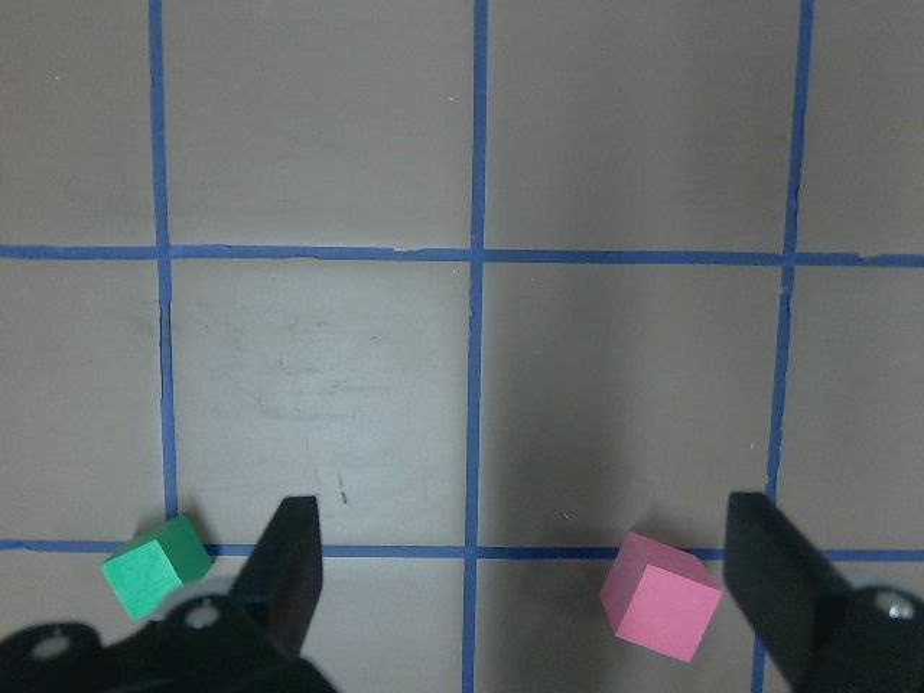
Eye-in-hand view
What lateral offset separates the pink cube located at (659, 595) from the gripper's fingertips? Spell it out.

eleven centimetres right

sideways + vertical offset from gripper axis to the green cube located at (165, 559)
Spell it out.

twenty-four centimetres left and eighteen centimetres down

How far should the end effector advance along its axis to be level with the pink cube located at (659, 595)? Spell it out.

twenty-nine centimetres

Looking through the gripper camera, what's the vertical distance between the gripper's aim line and the pink cube located at (659, 595)? Spell it out.

twenty centimetres down

